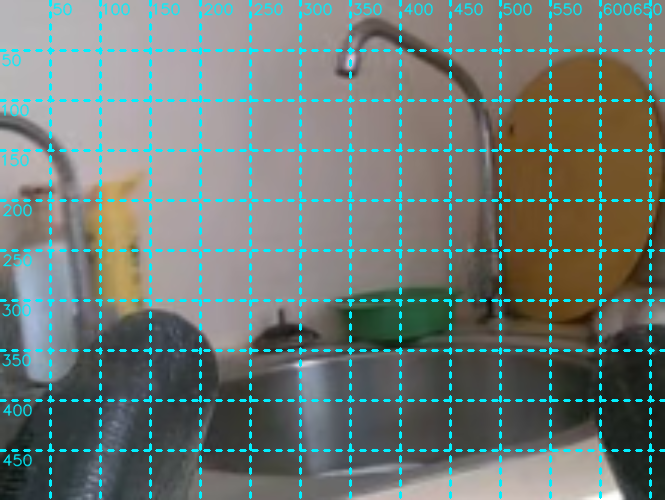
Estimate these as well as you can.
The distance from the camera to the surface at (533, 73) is ninety-nine centimetres.
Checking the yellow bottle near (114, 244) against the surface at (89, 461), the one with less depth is the surface at (89, 461).
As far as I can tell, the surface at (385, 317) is eighty-eight centimetres from the camera.
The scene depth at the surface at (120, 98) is eighty-nine centimetres.
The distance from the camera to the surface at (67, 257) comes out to eighty-one centimetres.
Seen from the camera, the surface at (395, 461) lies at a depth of eighty-six centimetres.
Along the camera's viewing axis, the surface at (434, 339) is eighty-eight centimetres out.
